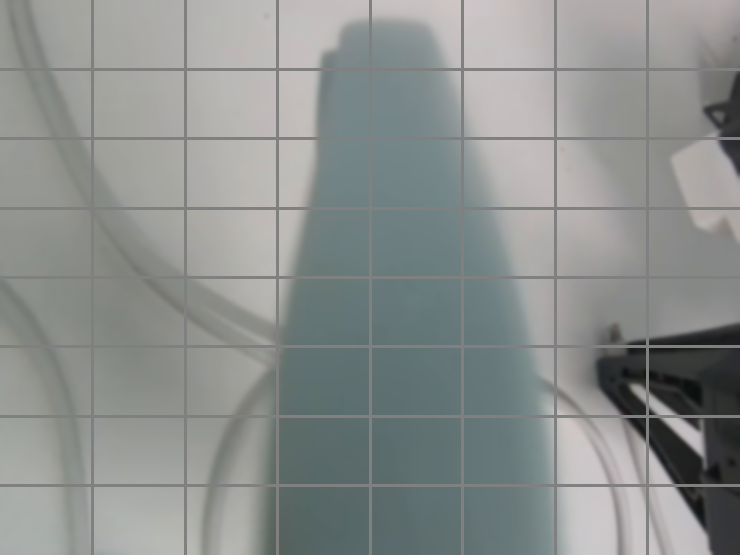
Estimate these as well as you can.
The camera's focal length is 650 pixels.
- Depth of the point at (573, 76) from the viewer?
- Its depth is about 29.5 cm.
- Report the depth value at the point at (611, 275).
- It's roughly 30.0 cm from the lens.
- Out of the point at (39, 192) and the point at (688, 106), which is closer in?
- The point at (39, 192).
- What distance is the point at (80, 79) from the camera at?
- Estimated at 18.9 cm.
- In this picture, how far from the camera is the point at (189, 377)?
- Roughly 20.4 cm.
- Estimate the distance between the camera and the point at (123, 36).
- About 19.5 cm.
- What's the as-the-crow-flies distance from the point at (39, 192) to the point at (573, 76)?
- 23.0 cm or so.
